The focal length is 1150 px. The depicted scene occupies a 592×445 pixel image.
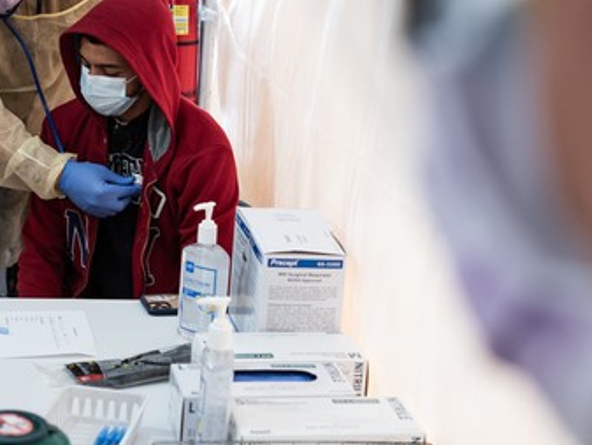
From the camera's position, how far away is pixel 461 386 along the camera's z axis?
1460mm

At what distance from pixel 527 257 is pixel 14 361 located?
155 centimetres

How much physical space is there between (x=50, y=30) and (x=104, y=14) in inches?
25.6

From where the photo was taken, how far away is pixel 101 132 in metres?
2.62

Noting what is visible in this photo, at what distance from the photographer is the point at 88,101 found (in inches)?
98.6

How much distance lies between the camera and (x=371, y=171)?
5.88ft

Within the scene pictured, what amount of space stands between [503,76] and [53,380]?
4.81 feet

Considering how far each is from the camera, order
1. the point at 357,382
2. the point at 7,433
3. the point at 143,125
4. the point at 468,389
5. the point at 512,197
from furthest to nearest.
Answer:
the point at 143,125
the point at 357,382
the point at 468,389
the point at 7,433
the point at 512,197

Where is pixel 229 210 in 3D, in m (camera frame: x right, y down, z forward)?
(-0.14, -0.03, 2.41)

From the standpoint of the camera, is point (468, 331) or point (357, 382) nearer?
point (468, 331)

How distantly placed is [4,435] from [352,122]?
0.96 metres

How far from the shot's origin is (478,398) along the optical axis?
4.60 ft

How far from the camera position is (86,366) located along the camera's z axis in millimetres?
1801

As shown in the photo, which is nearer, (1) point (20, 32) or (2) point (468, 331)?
(2) point (468, 331)

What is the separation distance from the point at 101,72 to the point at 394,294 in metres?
1.00

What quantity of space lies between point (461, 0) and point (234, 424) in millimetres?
1117

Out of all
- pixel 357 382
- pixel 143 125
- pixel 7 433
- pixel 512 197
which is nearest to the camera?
pixel 512 197

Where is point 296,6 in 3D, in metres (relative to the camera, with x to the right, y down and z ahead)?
(0.00, -0.45, 2.39)

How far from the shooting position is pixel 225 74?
3291mm

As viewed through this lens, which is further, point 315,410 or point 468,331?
point 315,410

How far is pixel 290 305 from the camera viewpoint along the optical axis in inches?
72.6

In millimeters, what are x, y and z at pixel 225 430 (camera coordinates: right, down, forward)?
(-91, 268, 1484)

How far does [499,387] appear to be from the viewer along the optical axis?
4.36 ft
